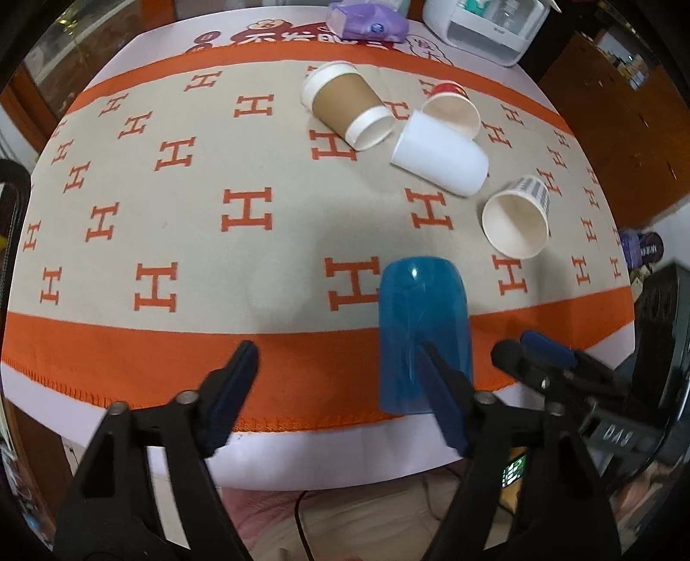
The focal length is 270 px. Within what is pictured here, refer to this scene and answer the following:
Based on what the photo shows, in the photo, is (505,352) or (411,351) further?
(411,351)

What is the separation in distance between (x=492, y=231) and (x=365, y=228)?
14.5 cm

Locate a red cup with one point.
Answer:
[451, 108]

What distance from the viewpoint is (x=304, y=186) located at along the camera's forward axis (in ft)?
0.790

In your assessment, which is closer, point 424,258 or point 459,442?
point 459,442

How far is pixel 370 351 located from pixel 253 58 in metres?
0.443

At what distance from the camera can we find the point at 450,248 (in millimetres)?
245

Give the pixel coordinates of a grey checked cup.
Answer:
(517, 215)

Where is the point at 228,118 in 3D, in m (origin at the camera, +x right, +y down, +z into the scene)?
(-0.130, -0.181, 0.255)

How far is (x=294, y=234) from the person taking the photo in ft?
0.739

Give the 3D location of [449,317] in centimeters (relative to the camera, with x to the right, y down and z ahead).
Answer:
(7.4, 3.0, 16.5)

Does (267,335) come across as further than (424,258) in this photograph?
Yes

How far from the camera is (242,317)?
0.200m

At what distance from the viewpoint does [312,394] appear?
191 millimetres

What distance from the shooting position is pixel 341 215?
0.778 feet

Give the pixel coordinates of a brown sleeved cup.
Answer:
(347, 105)

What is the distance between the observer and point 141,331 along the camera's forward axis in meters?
0.181

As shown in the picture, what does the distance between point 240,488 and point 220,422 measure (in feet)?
0.550

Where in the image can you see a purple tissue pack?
(367, 21)

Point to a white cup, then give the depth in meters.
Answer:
(439, 153), 0.218 meters

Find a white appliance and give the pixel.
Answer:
[487,26]

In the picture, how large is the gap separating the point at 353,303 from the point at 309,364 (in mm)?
60

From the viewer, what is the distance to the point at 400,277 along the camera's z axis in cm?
17.7
